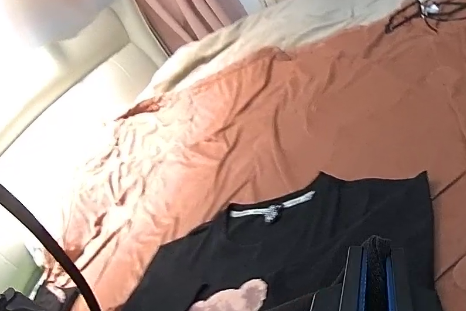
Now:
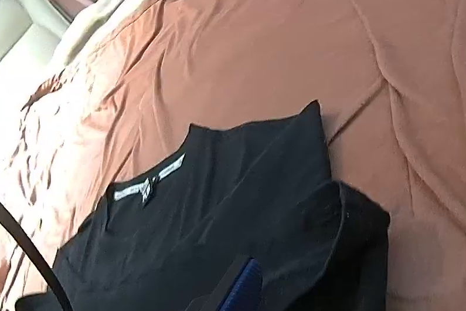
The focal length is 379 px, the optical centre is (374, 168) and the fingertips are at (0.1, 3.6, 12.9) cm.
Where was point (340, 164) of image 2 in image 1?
[439, 213]
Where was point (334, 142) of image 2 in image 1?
[436, 199]
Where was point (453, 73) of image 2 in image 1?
out of view
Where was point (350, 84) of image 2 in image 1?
[448, 162]
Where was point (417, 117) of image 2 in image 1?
out of view
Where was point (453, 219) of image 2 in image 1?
out of view
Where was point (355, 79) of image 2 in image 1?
[451, 159]
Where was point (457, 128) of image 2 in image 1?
out of view
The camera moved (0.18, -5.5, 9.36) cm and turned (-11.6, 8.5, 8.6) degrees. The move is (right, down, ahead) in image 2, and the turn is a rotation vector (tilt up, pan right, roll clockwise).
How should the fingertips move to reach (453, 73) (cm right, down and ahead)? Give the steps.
Same point in image 1: out of view, so can't triangulate
Depth ≈ 30.8 cm
Right of the camera ≈ 6.7 cm
Down from the camera ≈ -8.0 cm
From the fingertips = (right, down, depth) - fingertips = (6.7, -8.0, 30.8) - (0.1, 3.6, 12.9) = (6.6, -11.6, 17.9) cm
Would closing now pinch that exact spot? no
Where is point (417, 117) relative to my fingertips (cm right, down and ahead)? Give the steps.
Same point in image 1: out of view, so can't triangulate
Depth ≈ 30.0 cm
Right of the camera = (x - centre x) · depth / focal length = (417 - 374) · 30.0 / 379 = 3.4 cm
Down from the camera = (y - centre y) · depth / focal length = (117 - 168) · 30.0 / 379 = -4.0 cm
From the fingertips = (right, down, depth) - fingertips = (3.4, -4.0, 30.0) - (0.1, 3.6, 12.9) = (3.3, -7.6, 17.1) cm
Would closing now pinch that exact spot? no
